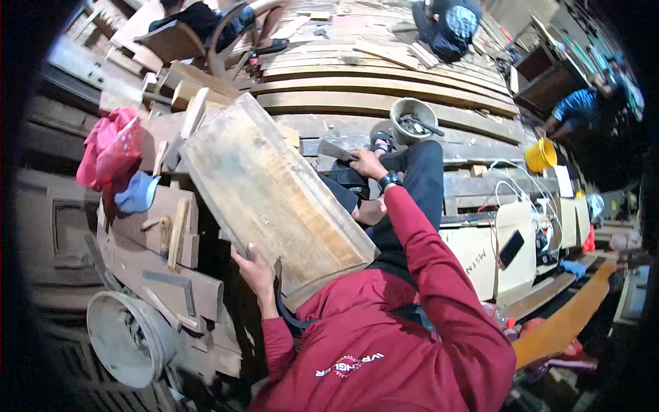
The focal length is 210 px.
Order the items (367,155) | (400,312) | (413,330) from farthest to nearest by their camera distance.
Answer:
1. (367,155)
2. (400,312)
3. (413,330)

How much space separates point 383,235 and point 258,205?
1.088ft

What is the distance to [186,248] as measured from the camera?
0.474 meters

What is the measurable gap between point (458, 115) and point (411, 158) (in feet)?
3.737

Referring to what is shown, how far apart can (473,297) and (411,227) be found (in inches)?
8.28

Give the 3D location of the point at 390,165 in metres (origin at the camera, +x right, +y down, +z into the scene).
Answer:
(0.204, -0.137, 0.769)

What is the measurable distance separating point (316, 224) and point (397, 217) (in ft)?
0.629

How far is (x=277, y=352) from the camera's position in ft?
1.213

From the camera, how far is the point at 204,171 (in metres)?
0.479

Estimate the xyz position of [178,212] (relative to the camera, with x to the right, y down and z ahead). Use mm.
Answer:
(-442, 29, 465)

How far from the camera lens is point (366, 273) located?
19.02 inches

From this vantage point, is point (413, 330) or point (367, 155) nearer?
point (413, 330)

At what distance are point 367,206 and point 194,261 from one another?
0.544m

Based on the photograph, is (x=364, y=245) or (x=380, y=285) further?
(x=364, y=245)

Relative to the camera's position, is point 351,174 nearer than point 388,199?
No

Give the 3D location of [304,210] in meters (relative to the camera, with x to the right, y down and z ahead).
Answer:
(-0.078, 0.019, 0.499)

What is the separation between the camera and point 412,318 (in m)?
0.363

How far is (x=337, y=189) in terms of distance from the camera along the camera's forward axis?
60.6 cm

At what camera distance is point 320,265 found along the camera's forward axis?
49.2cm

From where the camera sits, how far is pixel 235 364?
21.78 inches

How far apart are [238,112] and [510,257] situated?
3.434 feet

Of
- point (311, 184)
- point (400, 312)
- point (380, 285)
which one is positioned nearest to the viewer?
point (400, 312)

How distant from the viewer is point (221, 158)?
487 millimetres
